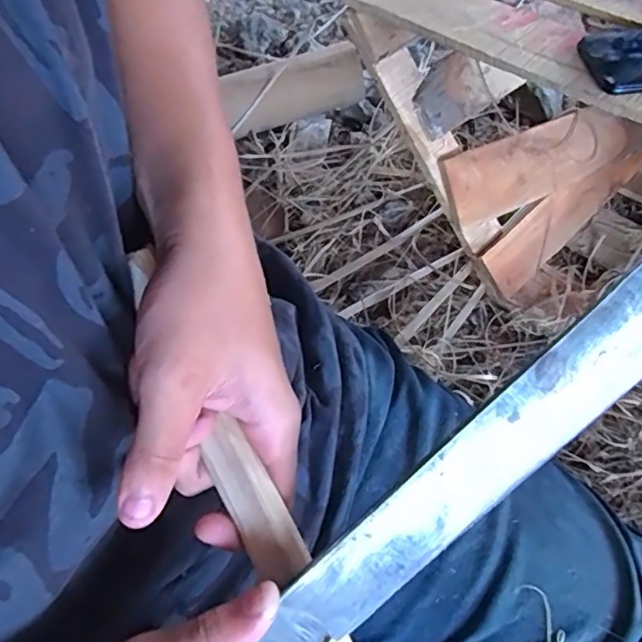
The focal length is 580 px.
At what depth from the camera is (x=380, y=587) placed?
0.754 feet

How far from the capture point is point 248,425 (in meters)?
0.244

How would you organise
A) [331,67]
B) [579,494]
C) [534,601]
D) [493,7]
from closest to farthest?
1. [534,601]
2. [579,494]
3. [493,7]
4. [331,67]

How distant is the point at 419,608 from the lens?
0.356 metres

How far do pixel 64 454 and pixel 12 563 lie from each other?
0.128 feet

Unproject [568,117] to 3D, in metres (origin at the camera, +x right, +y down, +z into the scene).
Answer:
(0.289, -0.238, 0.631)

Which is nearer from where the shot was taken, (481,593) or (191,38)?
(191,38)

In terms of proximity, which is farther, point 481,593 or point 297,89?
point 297,89

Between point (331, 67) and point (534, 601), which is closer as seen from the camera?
point (534, 601)

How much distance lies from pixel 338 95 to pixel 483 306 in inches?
16.10

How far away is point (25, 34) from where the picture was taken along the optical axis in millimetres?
185

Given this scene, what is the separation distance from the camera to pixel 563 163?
64.2cm

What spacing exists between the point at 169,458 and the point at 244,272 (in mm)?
76

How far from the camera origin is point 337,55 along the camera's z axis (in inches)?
31.46

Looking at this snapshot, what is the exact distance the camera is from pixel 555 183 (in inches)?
25.37

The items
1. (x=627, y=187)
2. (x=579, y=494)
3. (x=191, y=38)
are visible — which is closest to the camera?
(x=191, y=38)

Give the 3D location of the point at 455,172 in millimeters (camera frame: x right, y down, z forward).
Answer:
(143, -159, 592)

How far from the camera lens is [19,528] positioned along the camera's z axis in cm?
22.4

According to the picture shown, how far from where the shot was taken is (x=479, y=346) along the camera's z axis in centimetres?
64.6

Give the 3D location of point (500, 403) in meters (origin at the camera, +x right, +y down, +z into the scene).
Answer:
(0.069, 0.031, 0.217)

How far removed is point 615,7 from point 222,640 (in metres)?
0.562

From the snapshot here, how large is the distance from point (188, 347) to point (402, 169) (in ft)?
2.224

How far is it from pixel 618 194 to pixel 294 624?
686mm
